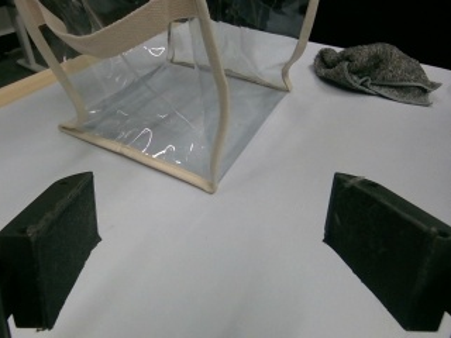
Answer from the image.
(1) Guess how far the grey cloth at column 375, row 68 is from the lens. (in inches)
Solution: Approximately 17.3in.
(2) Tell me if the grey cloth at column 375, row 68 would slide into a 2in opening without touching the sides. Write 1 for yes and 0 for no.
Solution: 0
